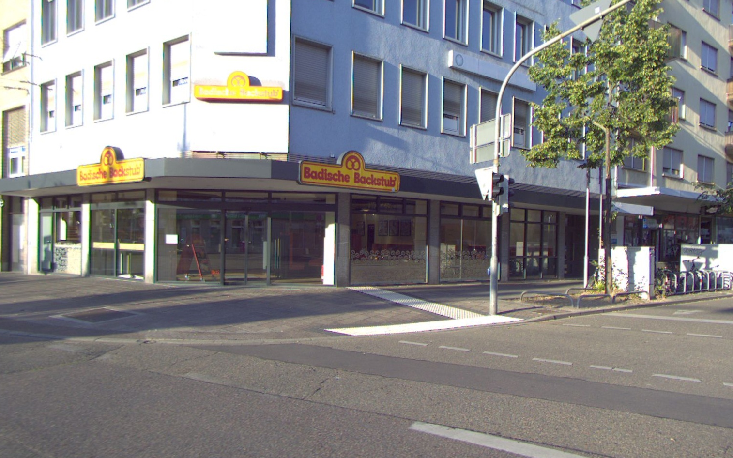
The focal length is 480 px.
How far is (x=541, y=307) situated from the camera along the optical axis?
11249 mm

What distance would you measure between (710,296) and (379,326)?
1082 centimetres

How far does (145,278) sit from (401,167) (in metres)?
8.32

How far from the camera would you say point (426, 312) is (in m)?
10.3

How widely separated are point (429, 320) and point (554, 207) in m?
12.5

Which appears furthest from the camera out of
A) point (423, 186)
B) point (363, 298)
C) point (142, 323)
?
point (423, 186)

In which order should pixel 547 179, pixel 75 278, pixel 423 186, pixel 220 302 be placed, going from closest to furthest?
1. pixel 220 302
2. pixel 423 186
3. pixel 75 278
4. pixel 547 179

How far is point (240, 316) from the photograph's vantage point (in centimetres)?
925

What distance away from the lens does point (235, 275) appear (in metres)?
16.5

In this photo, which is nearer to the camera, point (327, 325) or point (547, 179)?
point (327, 325)

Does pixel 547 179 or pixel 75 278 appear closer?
pixel 75 278

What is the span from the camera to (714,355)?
6.70 metres

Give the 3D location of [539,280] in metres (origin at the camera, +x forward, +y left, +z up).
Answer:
(18.50, -6.64, -1.89)

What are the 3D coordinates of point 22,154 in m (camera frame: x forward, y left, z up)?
(17.80, 13.02, 2.70)

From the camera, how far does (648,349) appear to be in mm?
7197

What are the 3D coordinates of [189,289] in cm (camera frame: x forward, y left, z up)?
(1238, 466, -153)

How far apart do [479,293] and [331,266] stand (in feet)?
14.0

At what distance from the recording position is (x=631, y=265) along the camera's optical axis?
14755 millimetres

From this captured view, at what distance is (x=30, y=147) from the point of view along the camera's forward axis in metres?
17.4

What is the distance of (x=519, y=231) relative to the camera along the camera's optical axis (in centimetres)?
2132

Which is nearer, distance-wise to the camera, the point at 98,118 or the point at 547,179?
the point at 98,118

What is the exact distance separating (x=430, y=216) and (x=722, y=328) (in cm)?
848

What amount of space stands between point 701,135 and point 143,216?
29693mm
